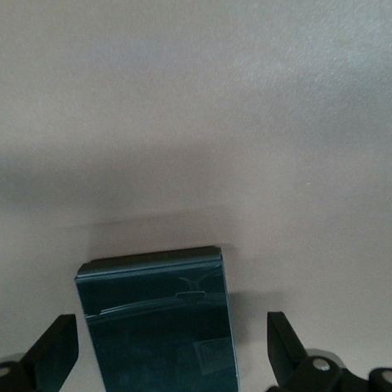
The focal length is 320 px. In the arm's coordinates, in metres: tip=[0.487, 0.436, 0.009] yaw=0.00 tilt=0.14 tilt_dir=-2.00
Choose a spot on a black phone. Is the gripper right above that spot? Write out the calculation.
Black phone: pixel (158, 325)
Where the gripper would land: (172, 319)
Error right in the picture ≈ -0.005 m
Error up in the picture ≈ 0.005 m
Picture right, in the arm's axes = (cos(yaw), sin(yaw)) = (cos(0.00), sin(0.00)) = (1.000, 0.000)
Picture up, in the arm's axes = (-sin(yaw), cos(yaw)) = (0.000, 1.000)
Move = error right · picture right + error up · picture up = -0.005 · (1.000, 0.000) + 0.005 · (0.000, 1.000) = (-0.005, 0.005) m
New position = tip + move = (0.487, 0.436) + (-0.005, 0.005) = (0.482, 0.441) m
Length of the move = √((-0.005)² + 0.005²) = 0.007 m
Lined up (within 0.02 m)? 0.007 < 0.02, so yes
